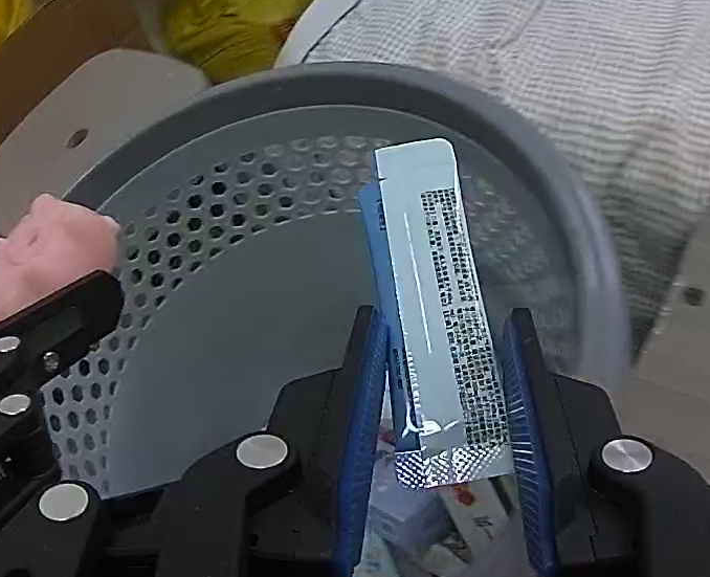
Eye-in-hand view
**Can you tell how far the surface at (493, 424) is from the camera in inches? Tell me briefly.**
About 4.9 inches from the camera.

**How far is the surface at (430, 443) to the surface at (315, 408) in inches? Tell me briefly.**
They're about 1.5 inches apart.

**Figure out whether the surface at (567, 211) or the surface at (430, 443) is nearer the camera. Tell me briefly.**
The surface at (430, 443) sits closer.

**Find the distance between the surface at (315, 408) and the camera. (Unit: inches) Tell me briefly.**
Estimated at 3.8 inches.

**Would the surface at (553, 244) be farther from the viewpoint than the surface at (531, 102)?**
No

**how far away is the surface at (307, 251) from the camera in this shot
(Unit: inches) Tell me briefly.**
The depth is 14.6 inches.

